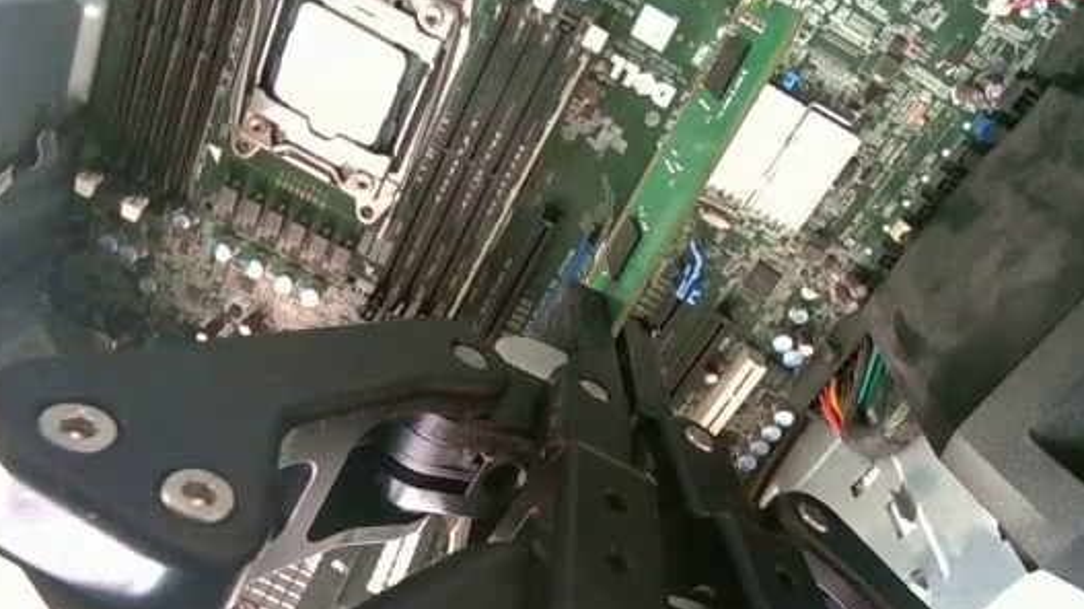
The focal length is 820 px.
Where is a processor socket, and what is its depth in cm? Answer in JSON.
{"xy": [354, 52], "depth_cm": 29.9}
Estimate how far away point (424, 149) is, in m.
0.320
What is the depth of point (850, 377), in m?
0.319
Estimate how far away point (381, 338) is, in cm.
11.1
